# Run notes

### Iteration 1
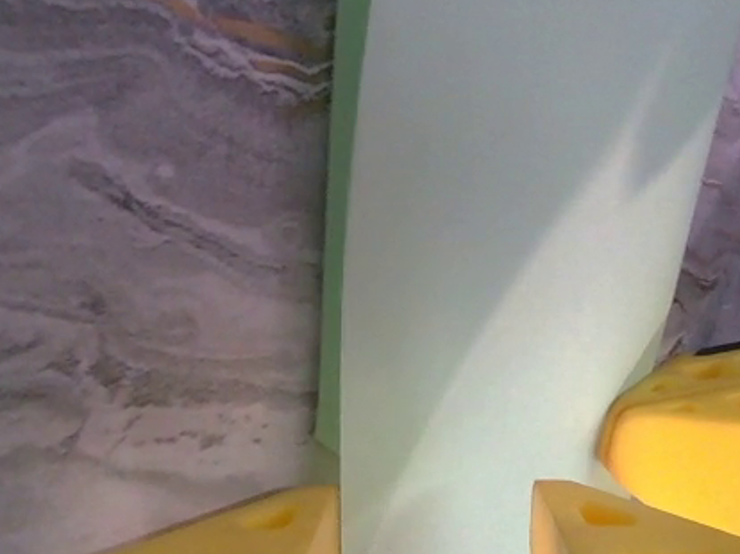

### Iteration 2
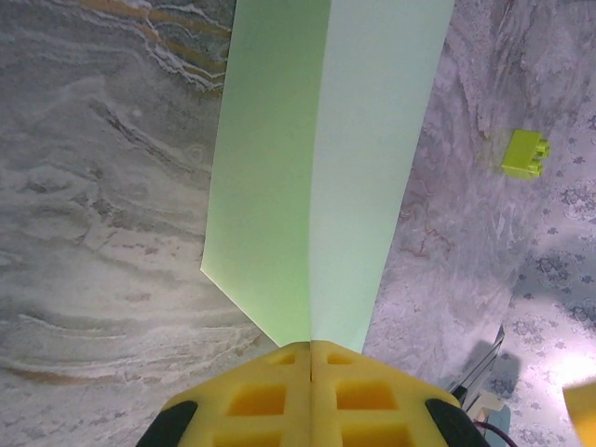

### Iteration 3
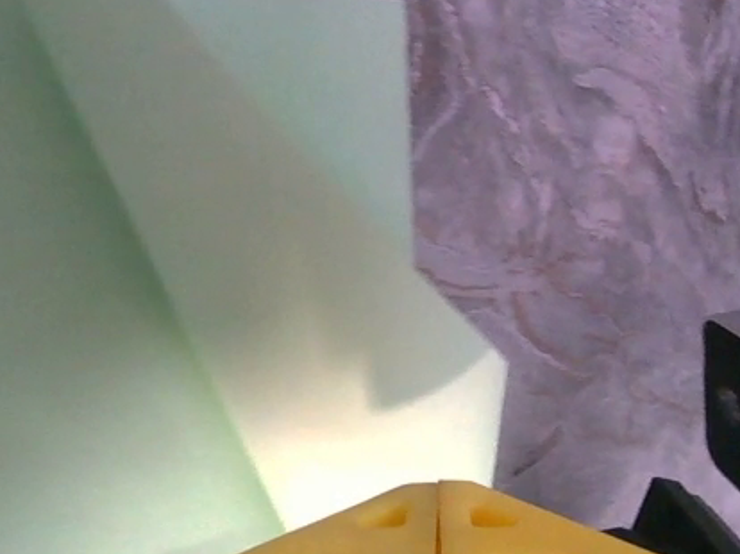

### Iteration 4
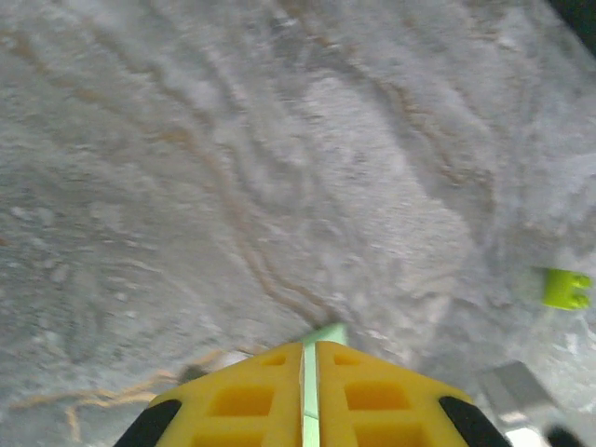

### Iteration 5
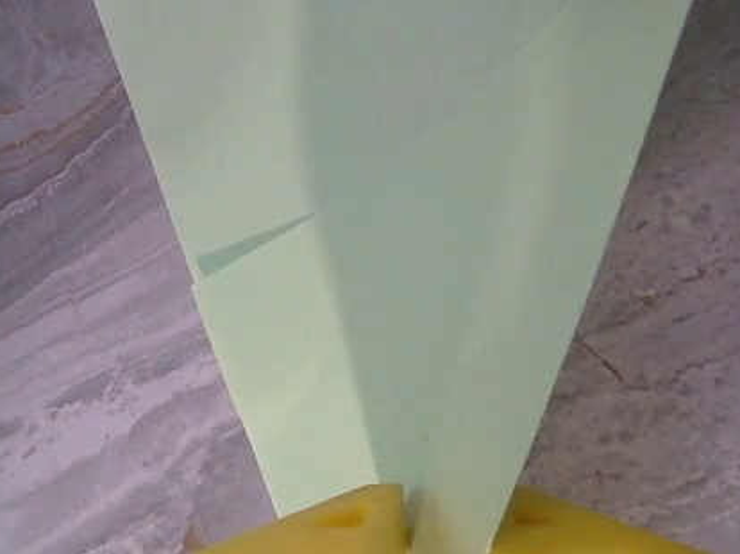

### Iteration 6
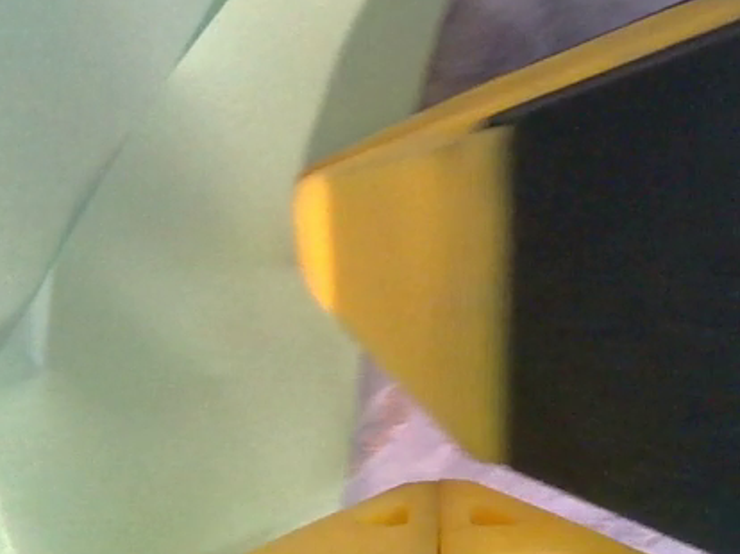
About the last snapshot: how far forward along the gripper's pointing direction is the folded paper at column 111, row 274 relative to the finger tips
0.005 metres.
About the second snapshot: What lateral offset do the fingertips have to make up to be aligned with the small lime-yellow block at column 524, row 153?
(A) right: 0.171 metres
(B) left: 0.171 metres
(A) right: 0.171 metres
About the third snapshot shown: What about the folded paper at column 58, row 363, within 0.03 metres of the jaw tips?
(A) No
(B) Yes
(A) No
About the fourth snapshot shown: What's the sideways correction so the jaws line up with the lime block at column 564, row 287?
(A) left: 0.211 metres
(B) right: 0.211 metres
(B) right: 0.211 metres
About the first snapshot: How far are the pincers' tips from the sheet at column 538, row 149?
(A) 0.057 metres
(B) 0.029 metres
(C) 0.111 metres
(A) 0.057 metres
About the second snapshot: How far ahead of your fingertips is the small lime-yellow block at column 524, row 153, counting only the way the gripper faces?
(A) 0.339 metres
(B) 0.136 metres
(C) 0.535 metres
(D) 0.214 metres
(D) 0.214 metres
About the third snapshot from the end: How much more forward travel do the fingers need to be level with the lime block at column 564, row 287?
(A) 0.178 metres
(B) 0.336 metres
(A) 0.178 metres
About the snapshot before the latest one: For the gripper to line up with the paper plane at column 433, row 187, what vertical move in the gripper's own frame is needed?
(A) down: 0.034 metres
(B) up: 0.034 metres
(B) up: 0.034 metres
